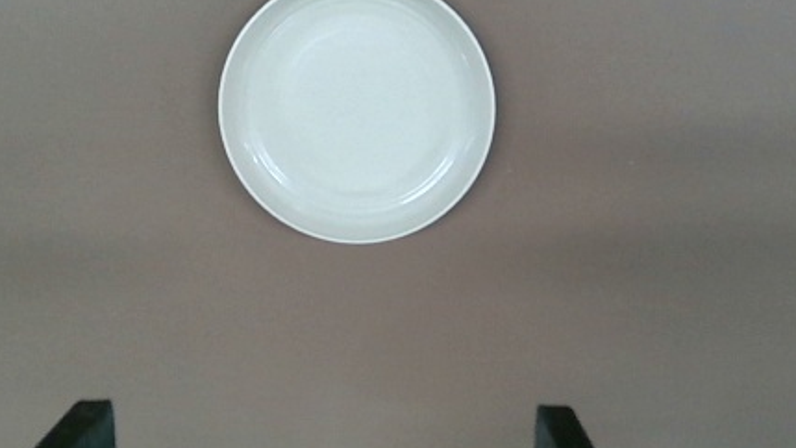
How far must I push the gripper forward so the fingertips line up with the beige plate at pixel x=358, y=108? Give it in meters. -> 0.381
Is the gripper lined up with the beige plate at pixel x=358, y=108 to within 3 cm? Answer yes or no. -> No.
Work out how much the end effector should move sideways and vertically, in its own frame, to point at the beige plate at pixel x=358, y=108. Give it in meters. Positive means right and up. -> -0.001, 0.055
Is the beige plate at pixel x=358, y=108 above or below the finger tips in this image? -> Above.
